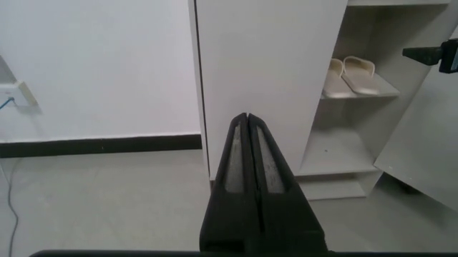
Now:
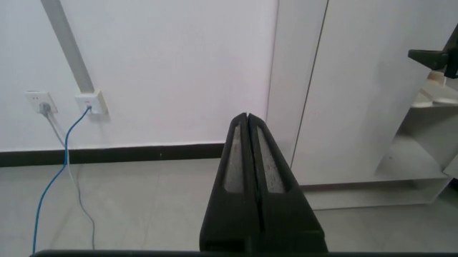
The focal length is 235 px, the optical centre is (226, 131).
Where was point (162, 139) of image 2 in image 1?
[99, 132]
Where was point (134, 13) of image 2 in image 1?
out of view
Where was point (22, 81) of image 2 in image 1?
out of view
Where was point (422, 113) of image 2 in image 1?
[362, 104]
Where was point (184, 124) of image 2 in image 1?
[119, 116]
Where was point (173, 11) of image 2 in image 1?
out of view
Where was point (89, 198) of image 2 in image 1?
[20, 192]
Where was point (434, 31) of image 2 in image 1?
[321, 13]
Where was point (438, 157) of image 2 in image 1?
[372, 149]
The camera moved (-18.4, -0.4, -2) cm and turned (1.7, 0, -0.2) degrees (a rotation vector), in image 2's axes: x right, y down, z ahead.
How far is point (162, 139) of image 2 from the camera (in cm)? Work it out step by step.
Same point in image 1: (99, 132)
Lens distortion: small
With the camera's turn undone = (99, 132) rotated by (-1.7, 0, 0.2) degrees = (99, 139)
Disparity in x = 99 - 162 = -63 px
Pixels from centre = 99 - 226 = -127 px
Depth = (focal length * move right - pixels from centre * move ahead) / disparity = (235 * (-18.4) - (-127) * (-2)) / (-63) = (-4324 - 254) / (-63) = -4578 / (-63) = 72.7 cm
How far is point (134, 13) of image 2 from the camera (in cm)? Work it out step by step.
Same point in image 1: out of view, so can't triangulate
Estimated depth ≈ 52.4 cm
